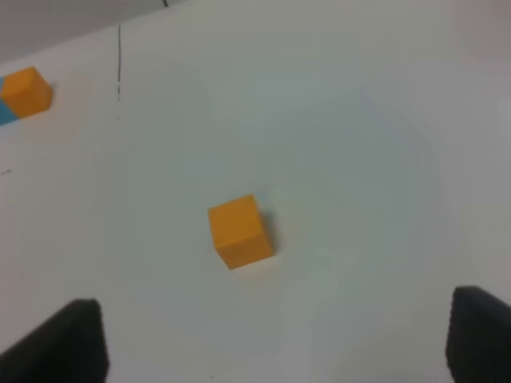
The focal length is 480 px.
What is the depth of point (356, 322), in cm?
36.1
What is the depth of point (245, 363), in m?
0.362
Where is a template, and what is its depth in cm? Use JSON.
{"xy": [26, 92], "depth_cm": 57.4}
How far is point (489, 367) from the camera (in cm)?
10.1
